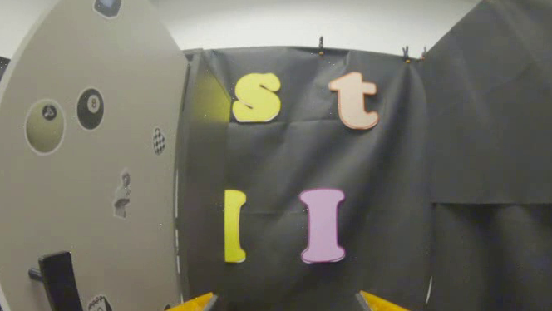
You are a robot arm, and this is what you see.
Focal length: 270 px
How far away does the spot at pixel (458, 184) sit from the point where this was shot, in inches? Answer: around 25.5 in
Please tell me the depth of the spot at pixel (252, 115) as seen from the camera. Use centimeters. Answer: around 95.9 cm
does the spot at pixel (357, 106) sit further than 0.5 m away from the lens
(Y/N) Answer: Y
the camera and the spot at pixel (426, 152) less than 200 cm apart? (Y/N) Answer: Y
